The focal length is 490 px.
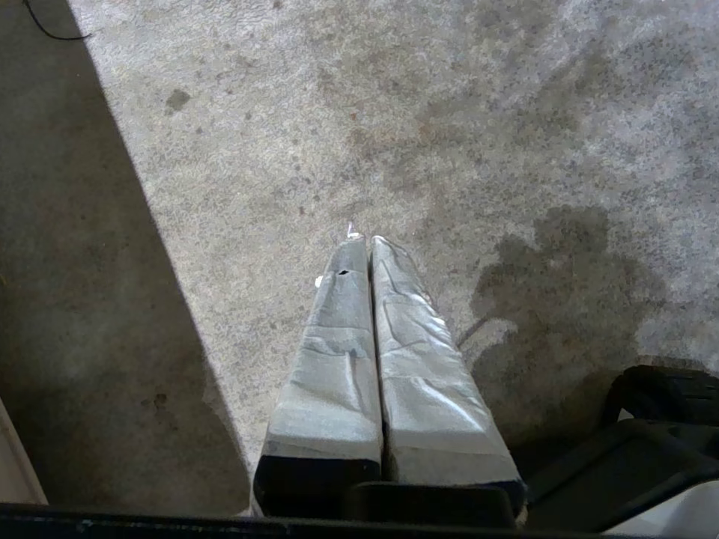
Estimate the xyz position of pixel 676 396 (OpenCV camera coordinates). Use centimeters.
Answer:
(28.1, 11.3, 44.9)

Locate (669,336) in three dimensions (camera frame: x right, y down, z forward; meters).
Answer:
(0.330, 0.072, 0.542)

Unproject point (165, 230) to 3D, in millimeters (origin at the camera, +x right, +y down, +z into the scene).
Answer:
(-208, -42, 499)

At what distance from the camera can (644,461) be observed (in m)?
0.32

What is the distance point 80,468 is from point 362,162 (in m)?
0.48

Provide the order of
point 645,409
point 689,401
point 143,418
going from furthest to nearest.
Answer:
point 143,418
point 645,409
point 689,401

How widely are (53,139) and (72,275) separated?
14.4 centimetres

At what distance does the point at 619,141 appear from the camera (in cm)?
50.9

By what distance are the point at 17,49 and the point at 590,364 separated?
68.9 cm

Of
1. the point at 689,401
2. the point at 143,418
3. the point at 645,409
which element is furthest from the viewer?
the point at 143,418

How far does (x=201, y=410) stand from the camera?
531 millimetres

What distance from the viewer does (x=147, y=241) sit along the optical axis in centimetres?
50.0

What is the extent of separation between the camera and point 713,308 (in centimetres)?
53.9

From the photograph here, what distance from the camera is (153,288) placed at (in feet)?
1.67

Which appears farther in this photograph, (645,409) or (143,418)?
(143,418)

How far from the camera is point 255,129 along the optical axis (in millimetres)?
490

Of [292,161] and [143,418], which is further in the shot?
[143,418]

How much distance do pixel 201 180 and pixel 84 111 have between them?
14.0 centimetres

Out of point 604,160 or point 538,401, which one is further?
point 538,401

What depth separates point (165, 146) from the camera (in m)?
0.49

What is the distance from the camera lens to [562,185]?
51.2 centimetres

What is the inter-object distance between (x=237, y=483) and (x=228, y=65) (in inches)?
18.18

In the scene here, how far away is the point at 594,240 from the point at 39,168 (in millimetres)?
588
